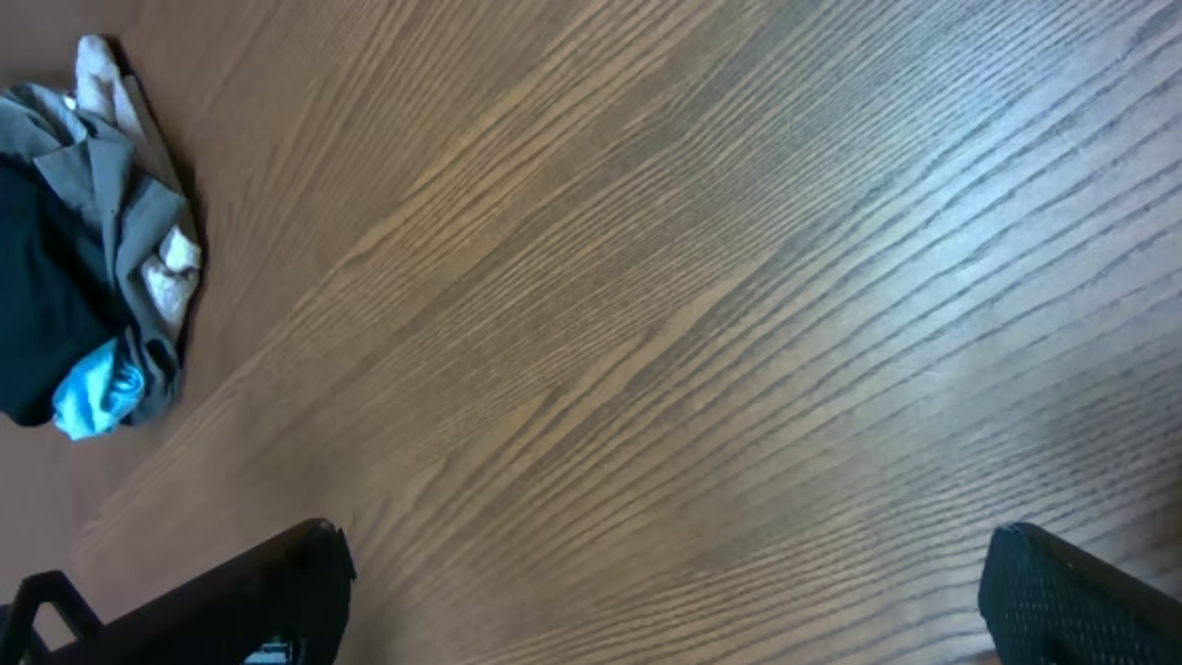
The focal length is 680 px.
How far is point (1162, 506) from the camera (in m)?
0.235
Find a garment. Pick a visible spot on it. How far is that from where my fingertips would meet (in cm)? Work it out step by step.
Where the fingertips would meet: pixel (664, 557), depth ≈ 9.5 cm
Garment: pixel (99, 393), depth ≈ 57.8 cm
Forward = object depth − fingertip depth = 57.8 − 9.5 = 48.3 cm
Right of the fingertips ≈ -48.5 cm
Down from the fingertips ≈ 3.9 cm
Straight-line distance = √(forward² + right² + down²) = √(48.3² + (-48.5)² + 3.9²) = 68.6 cm
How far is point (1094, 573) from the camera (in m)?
0.074
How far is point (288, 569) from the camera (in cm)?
8.0
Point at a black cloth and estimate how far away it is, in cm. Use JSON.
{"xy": [64, 317], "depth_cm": 54.1}
